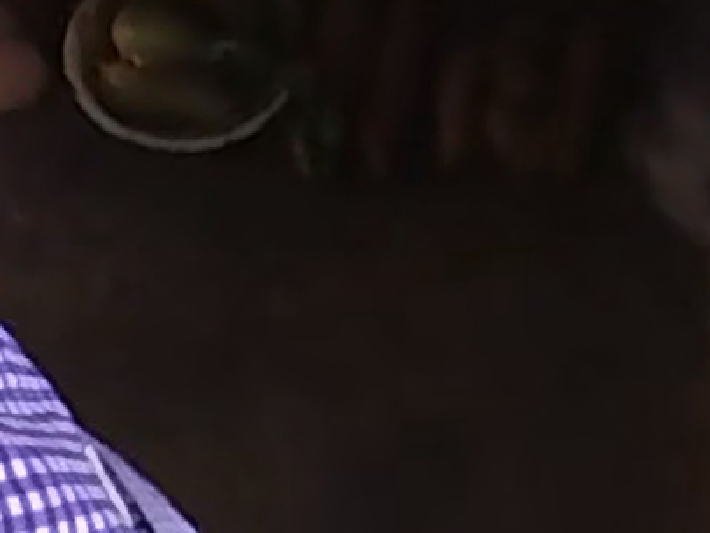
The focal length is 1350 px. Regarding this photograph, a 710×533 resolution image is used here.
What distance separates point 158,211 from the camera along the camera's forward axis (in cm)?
154.9

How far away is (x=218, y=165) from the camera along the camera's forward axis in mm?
1538

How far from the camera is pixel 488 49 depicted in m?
1.431

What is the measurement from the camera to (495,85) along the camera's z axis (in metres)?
1.487

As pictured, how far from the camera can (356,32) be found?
4.641ft

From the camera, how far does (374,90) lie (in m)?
1.464

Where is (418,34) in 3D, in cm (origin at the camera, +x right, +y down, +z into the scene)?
(6.6, -24.3, 139.7)

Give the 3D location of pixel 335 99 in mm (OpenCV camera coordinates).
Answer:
(-21, -186, 1485)

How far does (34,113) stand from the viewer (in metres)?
1.563

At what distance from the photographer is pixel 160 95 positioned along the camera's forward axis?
1503mm

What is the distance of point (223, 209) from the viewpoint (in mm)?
1546

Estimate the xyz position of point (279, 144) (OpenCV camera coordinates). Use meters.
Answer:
(-0.082, -0.133, 1.462)
